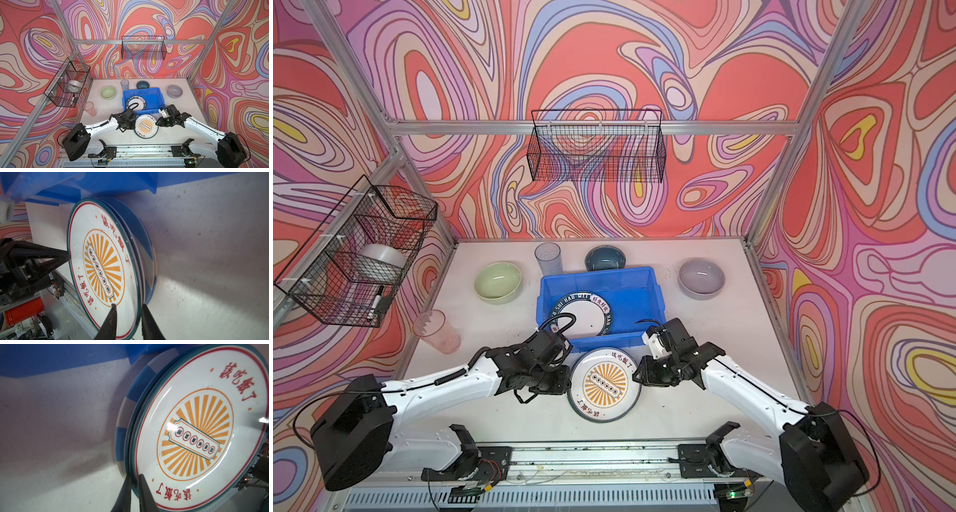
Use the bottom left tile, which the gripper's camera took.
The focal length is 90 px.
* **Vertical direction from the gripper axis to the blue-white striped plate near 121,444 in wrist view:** Up.
